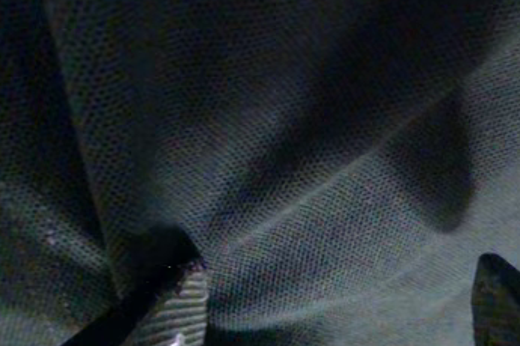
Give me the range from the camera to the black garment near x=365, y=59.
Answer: 8.1cm.
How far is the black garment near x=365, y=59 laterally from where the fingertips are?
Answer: Right by 0.7cm.
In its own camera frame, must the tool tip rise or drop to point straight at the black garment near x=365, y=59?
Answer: Up.
